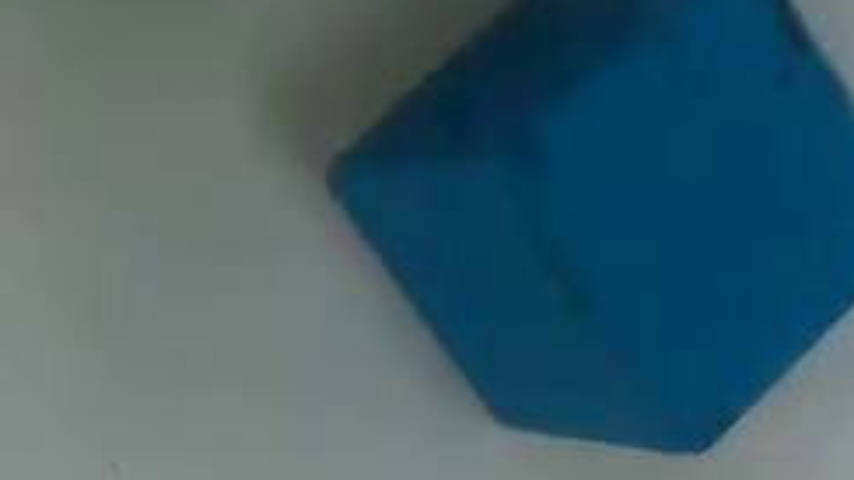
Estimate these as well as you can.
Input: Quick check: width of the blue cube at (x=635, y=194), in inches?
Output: Looks like 2.6 inches.
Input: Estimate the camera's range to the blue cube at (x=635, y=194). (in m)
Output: Estimated at 0.268 meters.
